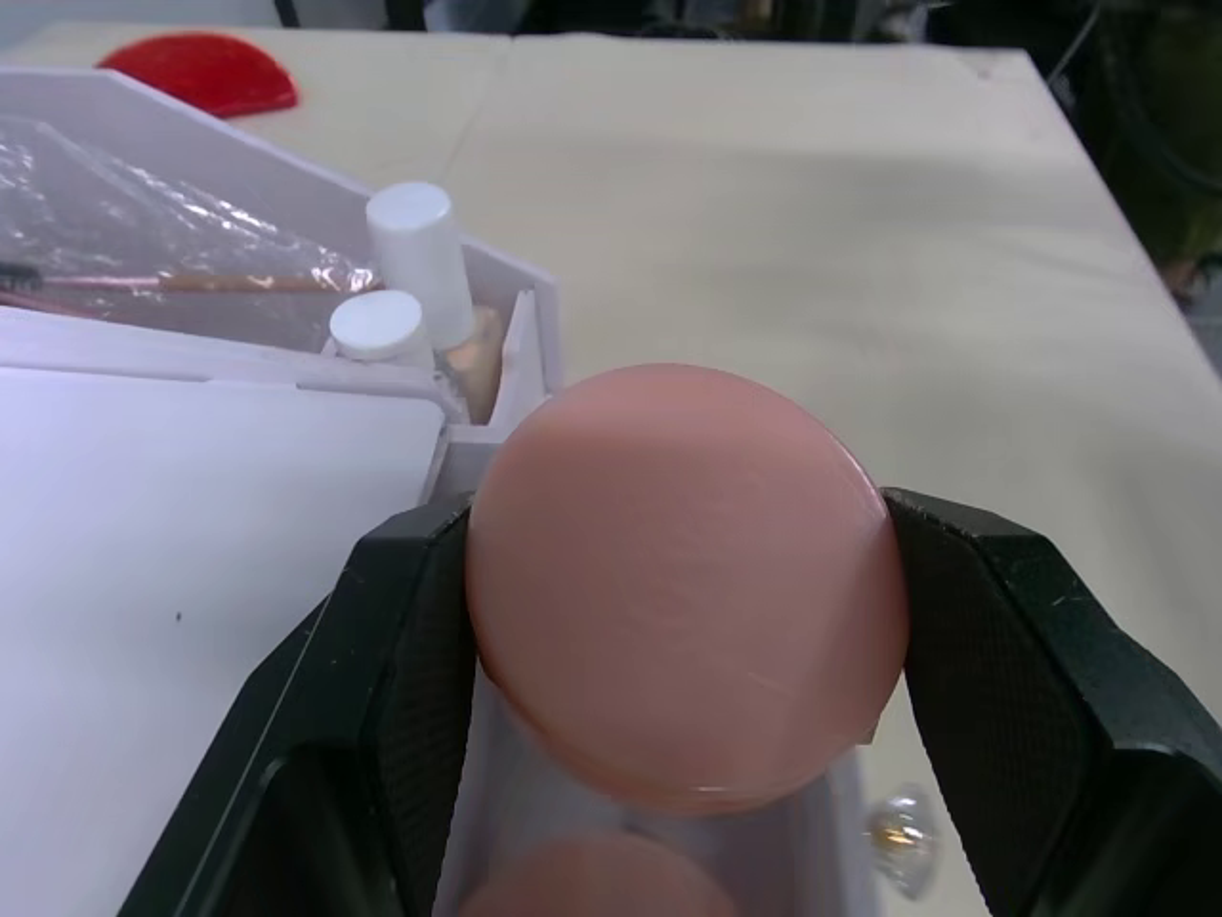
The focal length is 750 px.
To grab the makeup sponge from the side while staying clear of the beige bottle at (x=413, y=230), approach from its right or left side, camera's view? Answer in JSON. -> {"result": "right"}
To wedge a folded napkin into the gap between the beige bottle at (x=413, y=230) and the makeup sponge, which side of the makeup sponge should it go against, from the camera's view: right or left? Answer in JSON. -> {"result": "left"}
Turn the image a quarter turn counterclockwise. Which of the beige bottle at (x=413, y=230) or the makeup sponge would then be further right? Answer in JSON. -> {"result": "the makeup sponge"}
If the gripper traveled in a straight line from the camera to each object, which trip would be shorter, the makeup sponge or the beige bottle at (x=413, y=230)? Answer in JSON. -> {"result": "the makeup sponge"}
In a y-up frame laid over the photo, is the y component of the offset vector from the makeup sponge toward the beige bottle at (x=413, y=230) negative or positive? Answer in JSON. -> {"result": "positive"}
